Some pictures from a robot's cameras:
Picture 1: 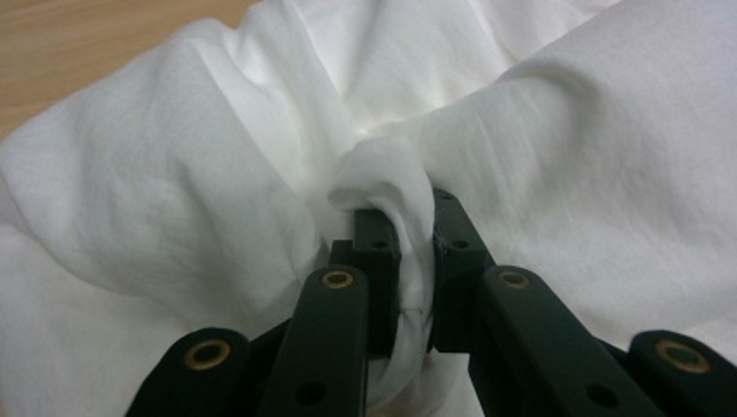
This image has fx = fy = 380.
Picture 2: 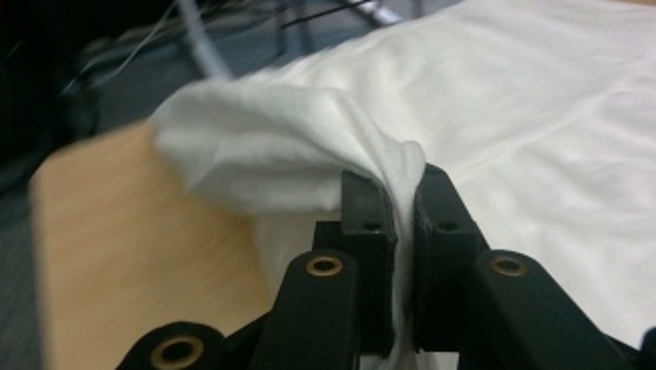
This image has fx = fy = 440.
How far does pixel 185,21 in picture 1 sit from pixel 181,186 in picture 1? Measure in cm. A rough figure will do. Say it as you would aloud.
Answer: Eleven centimetres.
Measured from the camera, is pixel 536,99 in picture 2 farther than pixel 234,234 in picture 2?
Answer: Yes.
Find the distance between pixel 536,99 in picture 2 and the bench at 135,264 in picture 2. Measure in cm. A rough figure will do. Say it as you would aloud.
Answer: Thirty-nine centimetres.
